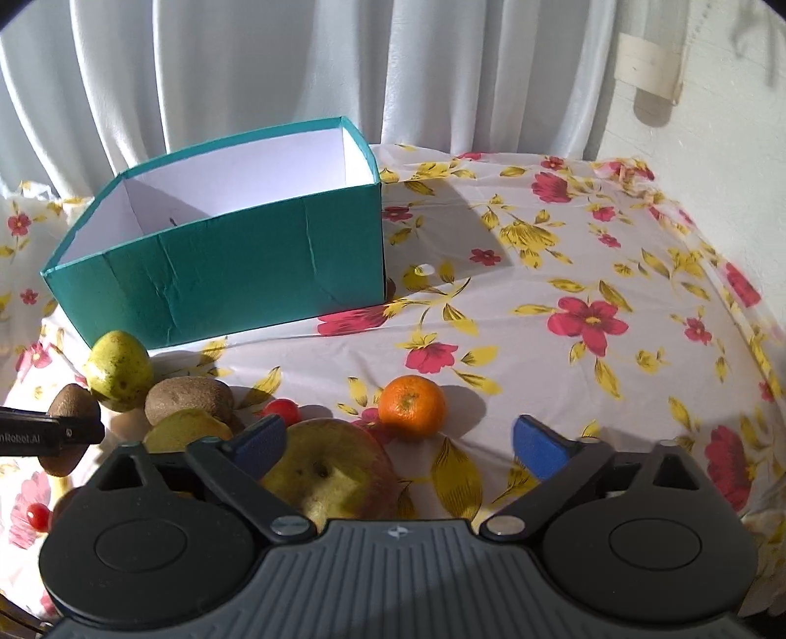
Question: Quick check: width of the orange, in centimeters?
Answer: 4 centimeters

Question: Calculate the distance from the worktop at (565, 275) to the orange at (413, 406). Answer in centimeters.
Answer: 23 centimeters

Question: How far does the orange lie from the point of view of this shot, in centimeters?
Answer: 20 centimeters

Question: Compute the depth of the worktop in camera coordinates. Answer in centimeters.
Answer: 34 centimeters

